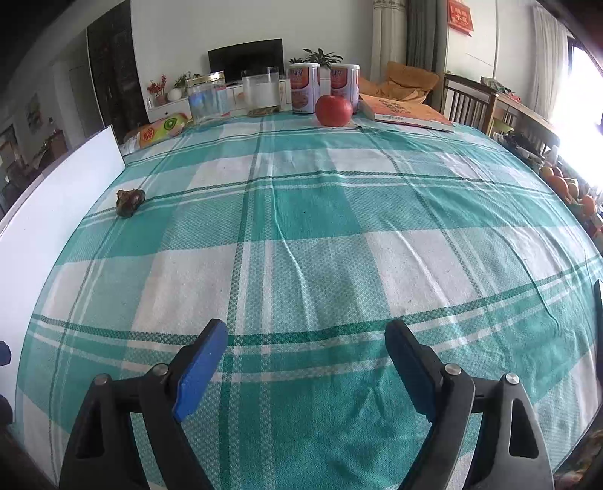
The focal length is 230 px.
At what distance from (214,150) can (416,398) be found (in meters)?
0.38

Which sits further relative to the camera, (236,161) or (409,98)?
(409,98)

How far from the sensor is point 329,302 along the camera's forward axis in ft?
0.46

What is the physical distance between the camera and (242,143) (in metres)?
0.32

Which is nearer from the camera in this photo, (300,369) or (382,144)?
(300,369)

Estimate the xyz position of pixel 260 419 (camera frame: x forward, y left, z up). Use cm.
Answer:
(9.4, 2.2, -7.9)

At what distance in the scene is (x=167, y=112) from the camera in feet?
6.67

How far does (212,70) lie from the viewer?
1.87 metres

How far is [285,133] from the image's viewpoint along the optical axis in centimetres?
34.1

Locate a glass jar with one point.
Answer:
(206, 99)

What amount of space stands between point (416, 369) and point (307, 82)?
1.638ft

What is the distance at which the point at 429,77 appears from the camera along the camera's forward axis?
54.06 inches

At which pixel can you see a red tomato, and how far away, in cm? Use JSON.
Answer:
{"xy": [334, 110], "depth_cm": 33.5}

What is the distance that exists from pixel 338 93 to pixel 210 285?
46.5 cm

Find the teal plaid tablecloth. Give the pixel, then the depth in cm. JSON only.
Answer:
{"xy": [339, 211], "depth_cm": 19.8}

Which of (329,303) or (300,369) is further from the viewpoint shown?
(329,303)

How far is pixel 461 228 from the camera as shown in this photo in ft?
0.60

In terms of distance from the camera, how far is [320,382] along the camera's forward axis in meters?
0.11

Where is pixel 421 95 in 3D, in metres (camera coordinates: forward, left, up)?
(1.305, -0.906, 1.277)

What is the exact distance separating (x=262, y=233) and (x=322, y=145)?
191 millimetres
